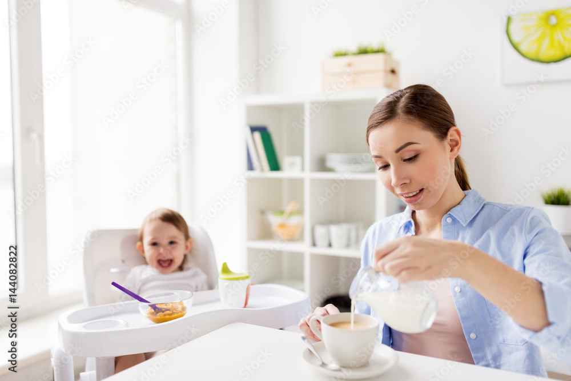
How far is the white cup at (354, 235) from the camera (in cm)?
245.1
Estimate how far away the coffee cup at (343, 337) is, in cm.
86.7
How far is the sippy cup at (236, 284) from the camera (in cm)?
146.2
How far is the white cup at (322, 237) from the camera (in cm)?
243.8
